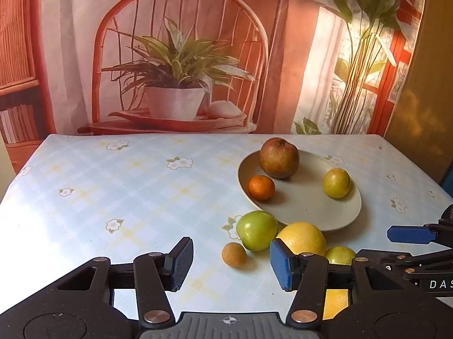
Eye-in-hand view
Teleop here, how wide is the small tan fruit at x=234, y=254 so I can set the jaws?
About 3.1 centimetres.
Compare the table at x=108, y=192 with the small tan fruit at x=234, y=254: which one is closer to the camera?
The small tan fruit is the nearer one.
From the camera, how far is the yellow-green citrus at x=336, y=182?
That's 35.7 centimetres.
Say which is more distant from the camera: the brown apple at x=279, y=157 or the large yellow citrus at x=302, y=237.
My answer is the brown apple.
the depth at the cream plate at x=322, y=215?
Somewhere near 34.2 centimetres.
